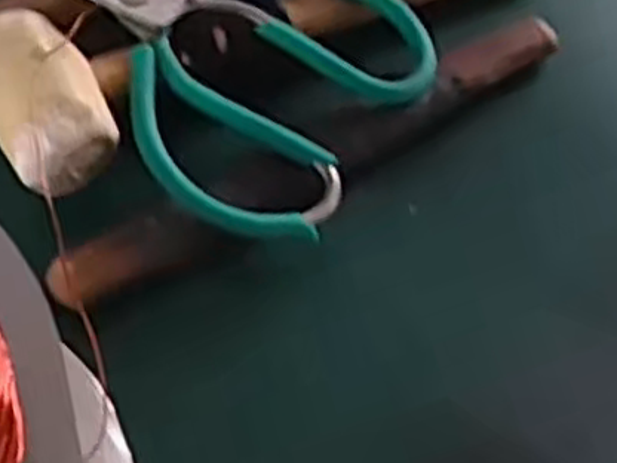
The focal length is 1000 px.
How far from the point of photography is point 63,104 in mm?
362

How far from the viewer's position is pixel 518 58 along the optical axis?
431mm

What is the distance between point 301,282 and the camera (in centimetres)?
38.4

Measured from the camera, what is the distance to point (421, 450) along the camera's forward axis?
1.186 feet

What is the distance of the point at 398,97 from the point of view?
39.1 centimetres

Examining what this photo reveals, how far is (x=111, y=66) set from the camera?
38.5cm

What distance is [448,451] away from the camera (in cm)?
35.7

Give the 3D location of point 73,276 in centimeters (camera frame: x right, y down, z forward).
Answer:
(-8.5, 1.6, 34.9)

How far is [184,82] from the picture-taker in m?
0.385

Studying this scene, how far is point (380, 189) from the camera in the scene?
40.3 centimetres

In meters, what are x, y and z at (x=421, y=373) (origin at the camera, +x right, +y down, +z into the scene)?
(0.038, 0.050, 0.366)

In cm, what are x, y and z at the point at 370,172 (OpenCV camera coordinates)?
(2.2, -2.3, 40.6)
